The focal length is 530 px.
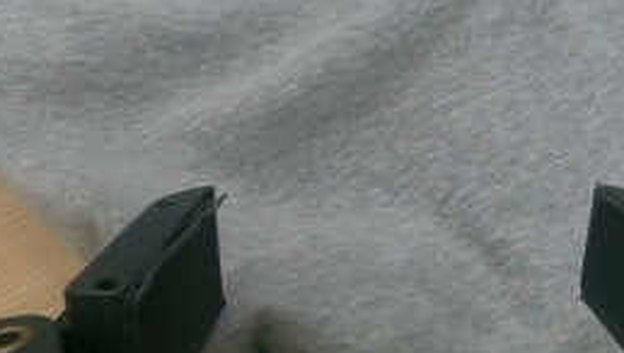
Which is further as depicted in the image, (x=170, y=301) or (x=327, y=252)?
(x=327, y=252)

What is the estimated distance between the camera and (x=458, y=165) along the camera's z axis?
149mm

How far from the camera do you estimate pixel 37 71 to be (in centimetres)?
15.1

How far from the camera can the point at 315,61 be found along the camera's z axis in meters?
0.159

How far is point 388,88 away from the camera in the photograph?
0.159m

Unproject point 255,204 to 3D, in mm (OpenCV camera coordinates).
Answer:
(-15, 8, 147)

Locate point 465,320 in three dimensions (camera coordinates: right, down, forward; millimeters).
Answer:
(38, 36, 127)

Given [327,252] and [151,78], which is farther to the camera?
[151,78]

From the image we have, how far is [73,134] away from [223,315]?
0.079m

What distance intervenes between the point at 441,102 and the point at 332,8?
0.051 metres

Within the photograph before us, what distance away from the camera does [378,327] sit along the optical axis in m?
0.123

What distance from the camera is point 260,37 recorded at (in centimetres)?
17.2

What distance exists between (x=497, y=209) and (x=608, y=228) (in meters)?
0.055

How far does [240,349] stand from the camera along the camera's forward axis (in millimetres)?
102

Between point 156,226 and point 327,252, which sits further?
point 327,252

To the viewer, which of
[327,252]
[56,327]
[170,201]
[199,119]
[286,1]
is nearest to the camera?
[56,327]

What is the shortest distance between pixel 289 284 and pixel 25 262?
3.41 inches

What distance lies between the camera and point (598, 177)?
0.486ft

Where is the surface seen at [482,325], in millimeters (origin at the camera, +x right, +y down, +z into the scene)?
(42, 37, 126)

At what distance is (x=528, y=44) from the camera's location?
16.4 centimetres

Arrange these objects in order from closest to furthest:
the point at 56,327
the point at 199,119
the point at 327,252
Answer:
the point at 56,327
the point at 327,252
the point at 199,119

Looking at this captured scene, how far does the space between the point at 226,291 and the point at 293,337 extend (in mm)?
19

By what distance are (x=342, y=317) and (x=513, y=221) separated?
56 mm
